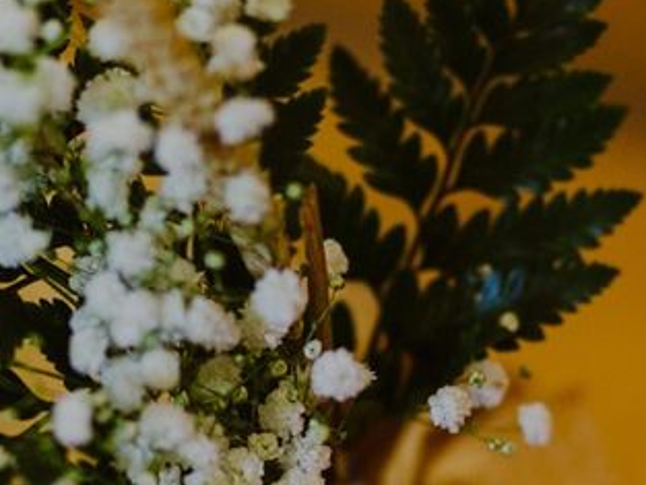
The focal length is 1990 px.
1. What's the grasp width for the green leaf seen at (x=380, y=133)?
About 0.008 metres
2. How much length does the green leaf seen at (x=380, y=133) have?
About 0.022 metres
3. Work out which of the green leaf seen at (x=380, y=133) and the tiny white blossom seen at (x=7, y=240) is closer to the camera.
The tiny white blossom
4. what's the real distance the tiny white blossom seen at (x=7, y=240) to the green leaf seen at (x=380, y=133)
About 0.065 metres
